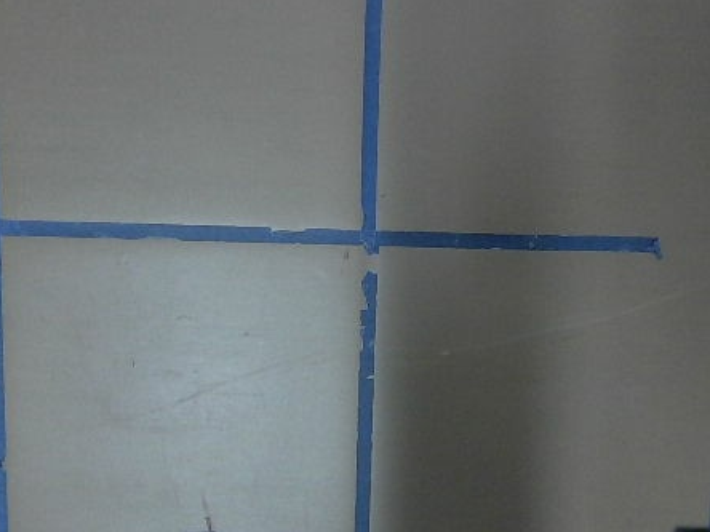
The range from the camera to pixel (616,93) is 457 millimetres.
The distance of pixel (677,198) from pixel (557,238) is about 80 millimetres.
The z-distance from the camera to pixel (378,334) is 479 millimetres.
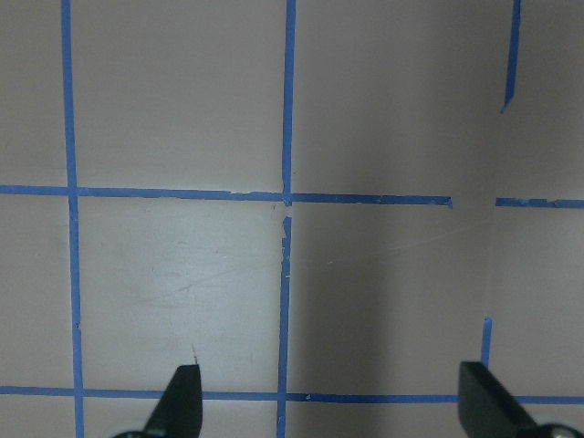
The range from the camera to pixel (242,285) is 486 millimetres.
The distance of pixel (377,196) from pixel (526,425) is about 375 millimetres.
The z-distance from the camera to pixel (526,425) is 109 millimetres.
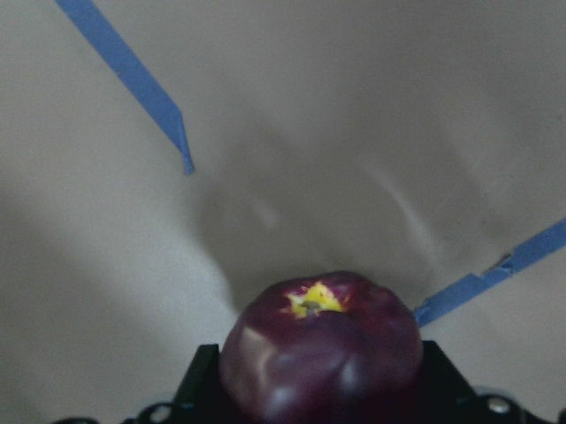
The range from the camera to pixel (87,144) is 149 millimetres.
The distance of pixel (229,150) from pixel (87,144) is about 52 millimetres.
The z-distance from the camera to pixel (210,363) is 135 millimetres.
